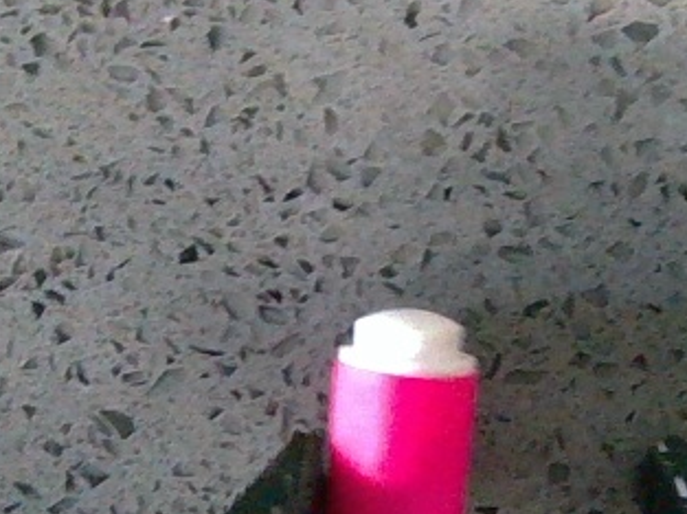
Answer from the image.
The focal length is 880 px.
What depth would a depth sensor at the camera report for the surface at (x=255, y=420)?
About 0.101 metres.
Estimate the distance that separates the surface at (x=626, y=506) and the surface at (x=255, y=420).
About 0.044 metres.
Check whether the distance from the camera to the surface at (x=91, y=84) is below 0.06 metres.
No.
